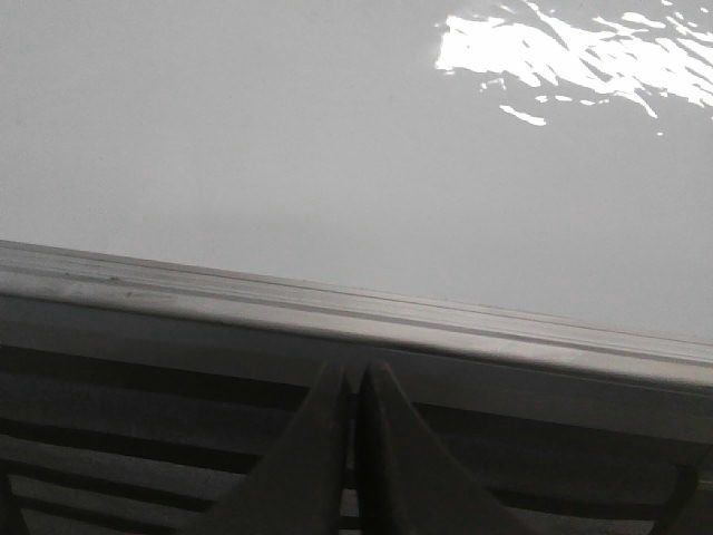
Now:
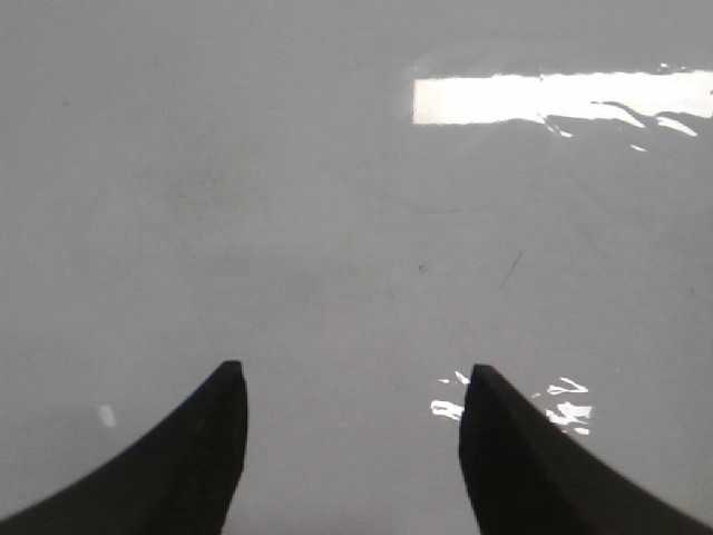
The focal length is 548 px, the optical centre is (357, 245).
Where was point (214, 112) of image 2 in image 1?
out of view
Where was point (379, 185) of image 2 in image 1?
out of view
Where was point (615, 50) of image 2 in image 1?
out of view
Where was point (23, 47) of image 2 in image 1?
out of view
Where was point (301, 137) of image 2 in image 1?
out of view
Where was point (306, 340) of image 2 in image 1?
[365, 50]
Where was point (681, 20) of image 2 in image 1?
out of view
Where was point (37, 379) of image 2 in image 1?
[95, 49]
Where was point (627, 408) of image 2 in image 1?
[673, 153]
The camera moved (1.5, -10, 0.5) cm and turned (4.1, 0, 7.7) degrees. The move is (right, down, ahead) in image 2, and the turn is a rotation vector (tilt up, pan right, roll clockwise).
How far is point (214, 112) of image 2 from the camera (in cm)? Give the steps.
Same point in image 1: out of view, so can't triangulate
Depth by eye ≈ 23.5 cm
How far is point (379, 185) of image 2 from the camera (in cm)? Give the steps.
Same point in image 1: out of view, so can't triangulate
Depth by eye ≈ 23.0 cm
